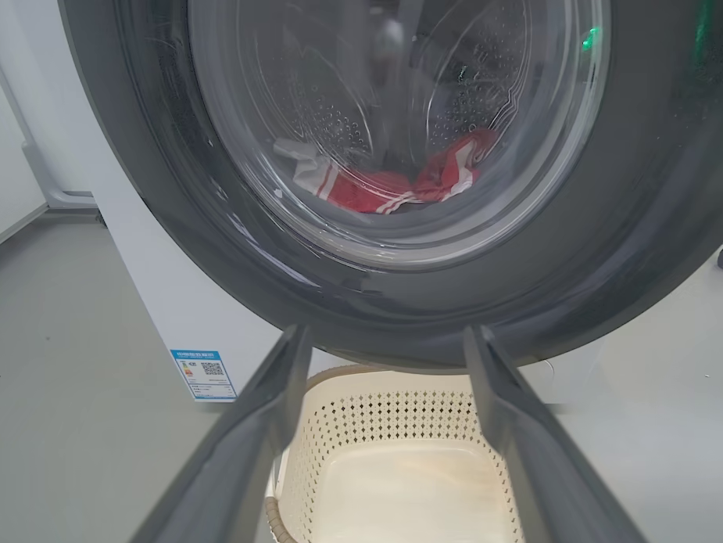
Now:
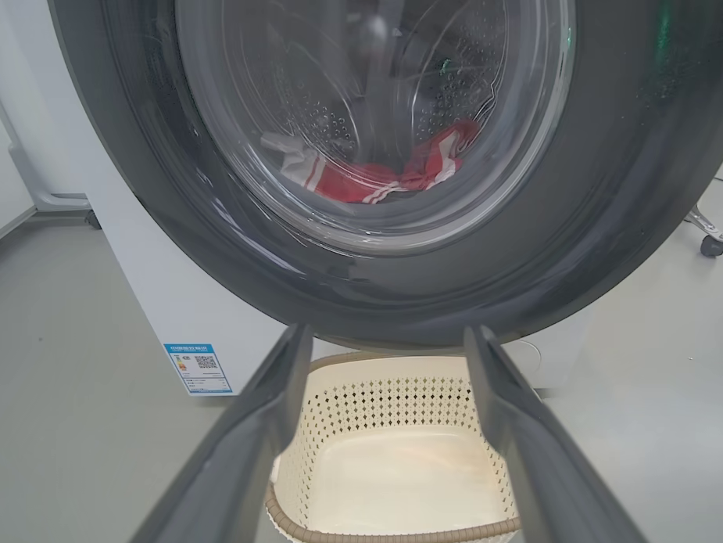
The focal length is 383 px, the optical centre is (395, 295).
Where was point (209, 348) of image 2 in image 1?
[215, 355]
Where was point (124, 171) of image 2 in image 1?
[133, 178]
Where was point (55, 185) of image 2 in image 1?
[66, 183]
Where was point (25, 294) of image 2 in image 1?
[34, 292]
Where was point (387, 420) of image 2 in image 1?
[394, 433]
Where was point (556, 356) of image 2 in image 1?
[569, 373]
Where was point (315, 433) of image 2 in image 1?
[321, 444]
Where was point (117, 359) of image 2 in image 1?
[124, 361]
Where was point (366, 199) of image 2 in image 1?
[380, 210]
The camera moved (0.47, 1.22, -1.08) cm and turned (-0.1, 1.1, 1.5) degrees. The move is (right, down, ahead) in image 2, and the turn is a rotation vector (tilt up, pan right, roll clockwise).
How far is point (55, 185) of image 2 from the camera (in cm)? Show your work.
In image 1: (66, 183)
Lens distortion: too large to triangulate
Estimated depth ≈ 92.0 cm
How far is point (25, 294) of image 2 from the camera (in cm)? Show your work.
In image 1: (34, 292)
Lens distortion: too large to triangulate
Estimated depth ≈ 69.1 cm
